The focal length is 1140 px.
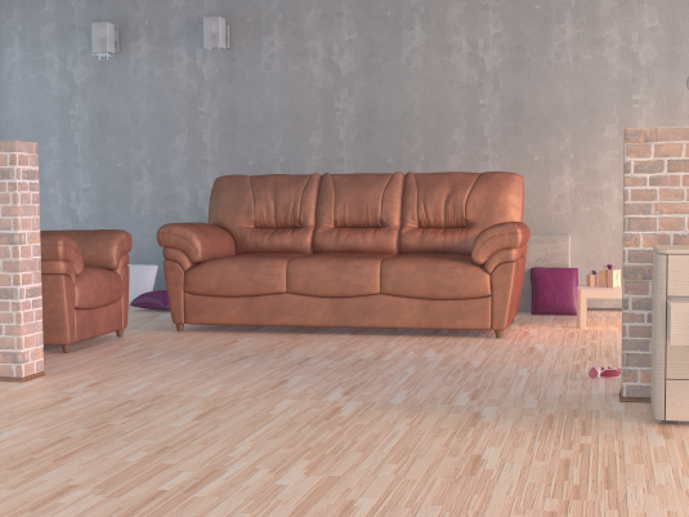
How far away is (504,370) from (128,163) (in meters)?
4.41

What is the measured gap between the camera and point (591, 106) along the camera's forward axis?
7969 mm

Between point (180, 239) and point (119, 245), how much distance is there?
433 millimetres

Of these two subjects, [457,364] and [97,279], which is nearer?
[457,364]

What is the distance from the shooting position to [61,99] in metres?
8.85

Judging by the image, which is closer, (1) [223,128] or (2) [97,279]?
(2) [97,279]

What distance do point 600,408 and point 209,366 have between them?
197cm

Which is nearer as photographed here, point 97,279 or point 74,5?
point 97,279

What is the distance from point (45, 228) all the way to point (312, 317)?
3.17m

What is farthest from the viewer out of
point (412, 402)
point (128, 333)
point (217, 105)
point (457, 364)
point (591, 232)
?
point (217, 105)

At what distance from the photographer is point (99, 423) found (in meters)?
4.06

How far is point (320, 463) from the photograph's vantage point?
343cm

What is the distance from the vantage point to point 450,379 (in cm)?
501

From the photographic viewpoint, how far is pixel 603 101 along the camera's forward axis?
7.95 m

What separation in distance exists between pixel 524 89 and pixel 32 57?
379 cm

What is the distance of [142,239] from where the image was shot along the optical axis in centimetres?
876

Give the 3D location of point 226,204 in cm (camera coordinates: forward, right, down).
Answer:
(752, -78, -36)

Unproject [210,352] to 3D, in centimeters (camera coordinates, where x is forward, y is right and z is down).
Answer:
(595, -70, 49)

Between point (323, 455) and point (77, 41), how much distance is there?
6.06m

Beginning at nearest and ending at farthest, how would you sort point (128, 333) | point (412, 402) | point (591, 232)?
point (412, 402), point (128, 333), point (591, 232)

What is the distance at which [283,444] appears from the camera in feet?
12.2

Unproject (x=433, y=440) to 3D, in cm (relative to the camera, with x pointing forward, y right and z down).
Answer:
(375, 29, 60)

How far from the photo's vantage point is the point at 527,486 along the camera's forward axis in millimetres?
3140
